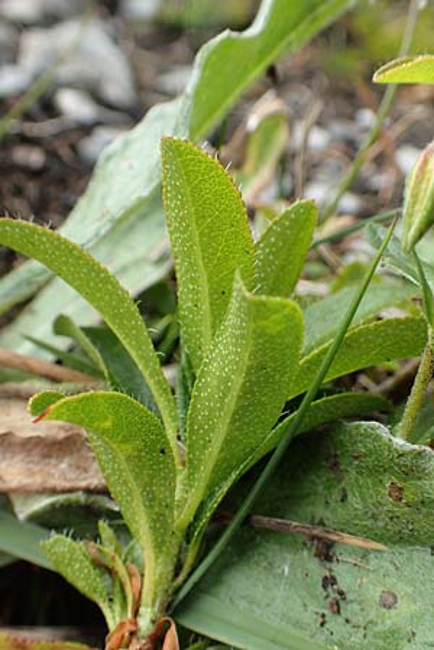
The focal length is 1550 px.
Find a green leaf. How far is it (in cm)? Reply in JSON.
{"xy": [237, 389], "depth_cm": 16.5}
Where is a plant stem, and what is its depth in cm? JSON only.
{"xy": [288, 434], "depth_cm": 17.6}
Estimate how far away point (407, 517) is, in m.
0.176
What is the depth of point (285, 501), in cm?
18.8
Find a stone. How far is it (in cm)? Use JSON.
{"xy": [81, 59], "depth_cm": 39.3}
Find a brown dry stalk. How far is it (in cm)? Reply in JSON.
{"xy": [305, 530], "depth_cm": 18.4}
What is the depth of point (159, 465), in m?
0.177
